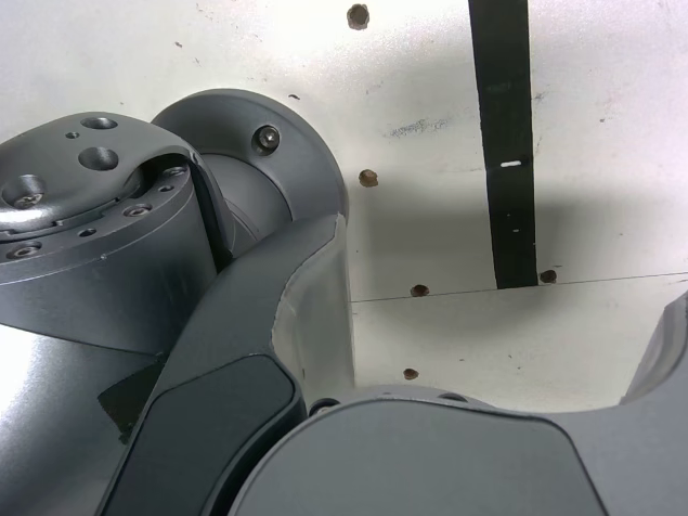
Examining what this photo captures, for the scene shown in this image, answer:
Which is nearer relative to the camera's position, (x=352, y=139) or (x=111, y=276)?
(x=111, y=276)

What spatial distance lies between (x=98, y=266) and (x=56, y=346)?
0.80 inches

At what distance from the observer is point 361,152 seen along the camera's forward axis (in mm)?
192

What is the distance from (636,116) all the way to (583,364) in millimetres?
141

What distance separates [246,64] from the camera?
17.9 centimetres

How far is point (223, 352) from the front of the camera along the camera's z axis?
0.078 metres

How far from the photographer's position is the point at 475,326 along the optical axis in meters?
0.239

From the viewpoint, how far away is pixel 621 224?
0.192m

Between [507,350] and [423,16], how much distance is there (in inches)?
7.11

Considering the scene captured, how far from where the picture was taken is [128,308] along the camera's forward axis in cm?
9.5

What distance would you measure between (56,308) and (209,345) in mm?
36

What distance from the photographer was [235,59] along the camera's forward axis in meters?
0.178

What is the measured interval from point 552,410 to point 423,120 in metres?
0.204

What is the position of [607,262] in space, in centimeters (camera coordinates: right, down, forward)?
(12.7, 0.2, 20.4)

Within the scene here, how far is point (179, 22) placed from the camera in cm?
17.3

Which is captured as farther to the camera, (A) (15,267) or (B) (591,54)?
(B) (591,54)

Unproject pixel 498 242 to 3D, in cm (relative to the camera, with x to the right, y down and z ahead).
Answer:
(7.6, -0.8, 20.7)

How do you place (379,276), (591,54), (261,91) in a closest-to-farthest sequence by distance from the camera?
(591,54)
(261,91)
(379,276)

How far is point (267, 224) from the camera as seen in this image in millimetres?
170

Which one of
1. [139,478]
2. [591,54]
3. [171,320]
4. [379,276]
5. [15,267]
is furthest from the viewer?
[379,276]

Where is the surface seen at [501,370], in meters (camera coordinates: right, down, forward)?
(0.095, 0.068, 0.254)

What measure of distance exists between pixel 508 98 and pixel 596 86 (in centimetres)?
3.2

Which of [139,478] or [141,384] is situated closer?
[139,478]
